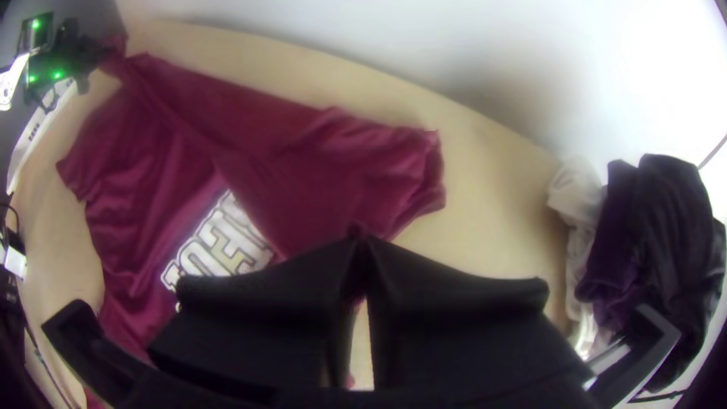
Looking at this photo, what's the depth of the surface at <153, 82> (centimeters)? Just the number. 32.1
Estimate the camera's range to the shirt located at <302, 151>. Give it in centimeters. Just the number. 27.8
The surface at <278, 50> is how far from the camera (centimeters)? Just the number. 39.4
